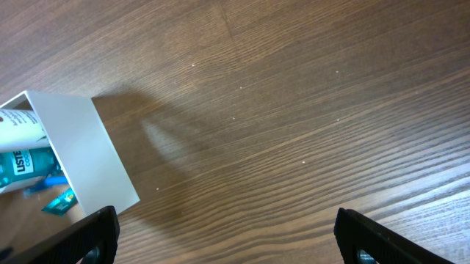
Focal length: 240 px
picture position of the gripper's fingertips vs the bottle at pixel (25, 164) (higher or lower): lower
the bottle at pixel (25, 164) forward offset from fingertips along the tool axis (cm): 18.7
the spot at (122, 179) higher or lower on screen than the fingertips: higher
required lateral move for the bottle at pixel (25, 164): left
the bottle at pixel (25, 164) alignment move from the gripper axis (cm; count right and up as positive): -27.1, -9.6
